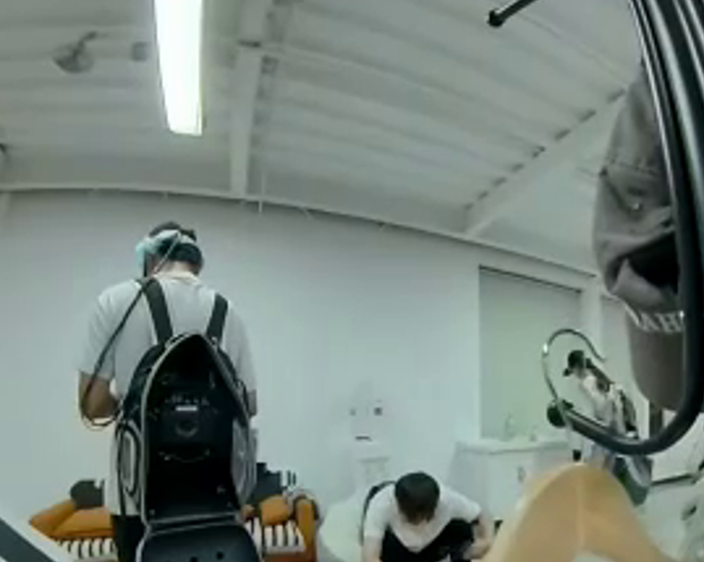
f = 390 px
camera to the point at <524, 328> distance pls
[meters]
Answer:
3.72
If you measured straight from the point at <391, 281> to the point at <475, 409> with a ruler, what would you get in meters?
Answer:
1.35
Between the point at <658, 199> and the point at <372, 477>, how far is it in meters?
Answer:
2.91
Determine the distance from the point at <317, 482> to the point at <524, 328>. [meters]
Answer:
2.46
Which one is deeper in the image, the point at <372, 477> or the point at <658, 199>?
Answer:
point at <372, 477>
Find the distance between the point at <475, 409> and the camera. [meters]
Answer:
3.27
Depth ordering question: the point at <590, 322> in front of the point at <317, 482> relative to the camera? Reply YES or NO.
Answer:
NO
